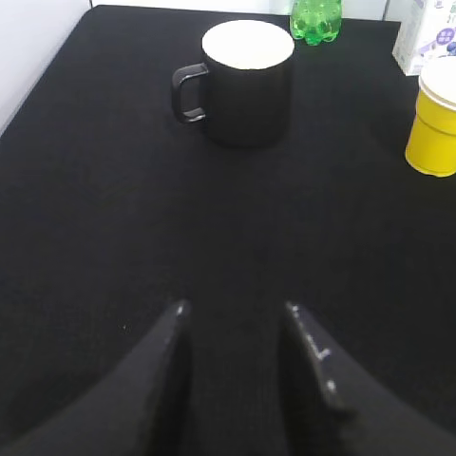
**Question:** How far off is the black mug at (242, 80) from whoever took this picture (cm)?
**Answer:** 38.5 cm

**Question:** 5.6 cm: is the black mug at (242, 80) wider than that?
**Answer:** yes

